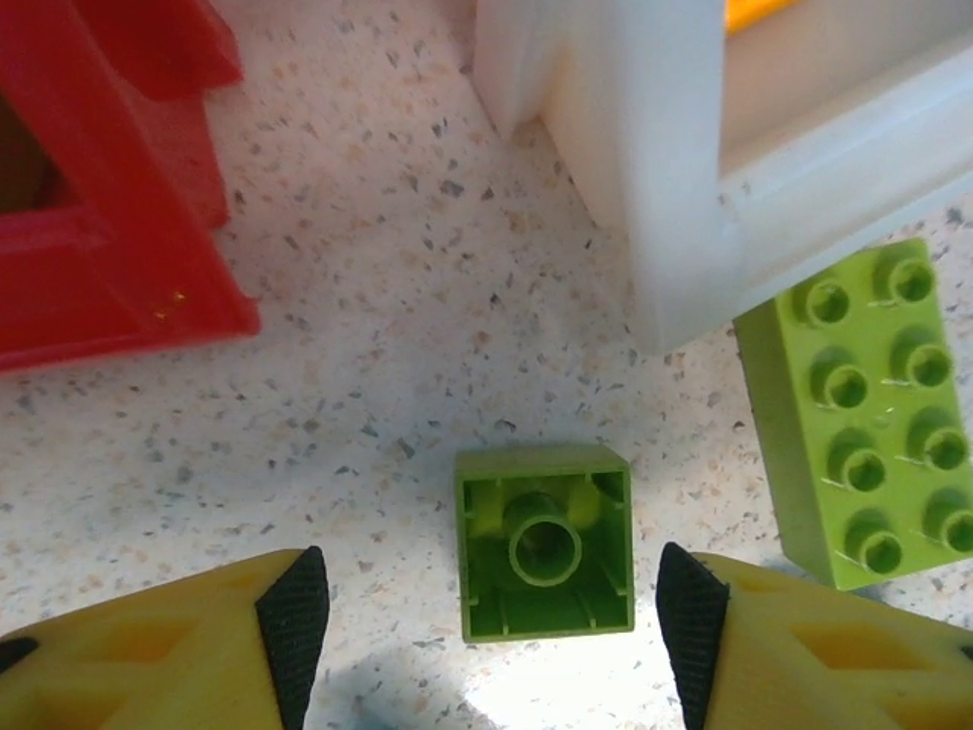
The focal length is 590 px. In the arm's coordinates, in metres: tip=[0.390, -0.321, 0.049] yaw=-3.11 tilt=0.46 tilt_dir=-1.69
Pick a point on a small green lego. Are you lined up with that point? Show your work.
Small green lego: pixel (543, 543)
Going straight down, the gripper lands at: (487, 540)
Error right in the image ≈ 0.011 m
Error up in the image ≈ -0.001 m
Image right, in the arm's axes = (cos(yaw), sin(yaw)) = (cos(-3.11), sin(-3.11)) = (-1.000, -0.032)
Image up, in the arm's axes = (-sin(yaw), cos(yaw)) = (0.032, -1.000)
Move = error right × image right + error up × image up = 0.011 × (-1.000, -0.032) + (-0.001) × (0.032, -1.000) = (-0.011, 0.001) m
Goal = tip + move = (0.390, -0.321) + (-0.011, 0.001) = (0.379, -0.320) m
Distance to move = √((-0.011)² + 0.001²) = 0.011 m
Lined up (within 0.02 m)? 0.011 < 0.02, so yes
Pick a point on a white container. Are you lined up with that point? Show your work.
White container: pixel (684, 137)
Going straight down, the gripper lands at: (487, 540)
Error right in the image ≈ 0.020 m
Error up in the image ≈ 0.060 m
Image right, in the arm's axes = (cos(yaw), sin(yaw)) = (cos(-3.11), sin(-3.11)) = (-1.000, -0.032)
Image up, in the arm's axes = (-sin(yaw), cos(yaw)) = (0.032, -1.000)
Move = error right × image right + error up × image up = 0.020 × (-1.000, -0.032) + 0.060 × (0.032, -1.000) = (-0.018, -0.061) m
Goal = tip + move = (0.390, -0.321) + (-0.018, -0.061) = (0.372, -0.382) m
Distance to move = √((-0.018)² + (-0.061)²) = 0.064 m
Lined up (within 0.02 m)? 0.064 ≥ 0.02, so no
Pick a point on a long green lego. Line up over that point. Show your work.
Long green lego: pixel (864, 408)
Going straight down, the gripper lands at: (487, 540)
Error right in the image ≈ 0.072 m
Error up in the image ≈ 0.026 m
Image right, in the arm's axes = (cos(yaw), sin(yaw)) = (cos(-3.11), sin(-3.11)) = (-1.000, -0.032)
Image up, in the arm's axes = (-sin(yaw), cos(yaw)) = (0.032, -1.000)
Move = error right × image right + error up × image up = 0.072 × (-1.000, -0.032) + 0.026 × (0.032, -1.000) = (-0.071, -0.028) m
Goal = tip + move = (0.390, -0.321) + (-0.071, -0.028) = (0.319, -0.349) m
Distance to move = √((-0.071)² + (-0.028)²) = 0.076 m
Lined up before the move (within 0.02 m)? 0.076 ≥ 0.02, so no
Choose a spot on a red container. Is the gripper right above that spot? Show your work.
Red container: pixel (107, 228)
Going straight down, the gripper lands at: (487, 540)
Error right in the image ≈ -0.051 m
Error up in the image ≈ 0.053 m
Image right, in the arm's axes = (cos(yaw), sin(yaw)) = (cos(-3.11), sin(-3.11)) = (-1.000, -0.032)
Image up, in the arm's axes = (-sin(yaw), cos(yaw)) = (0.032, -1.000)
Move = error right × image right + error up × image up = -0.051 × (-1.000, -0.032) + 0.053 × (0.032, -1.000) = (0.053, -0.051) m
Goal = tip + move = (0.390, -0.321) + (0.053, -0.051) = (0.443, -0.372) m
Distance to move = √(0.053² + (-0.051)²) = 0.074 m
Lined up (within 0.02 m)? 0.074 ≥ 0.02, so no
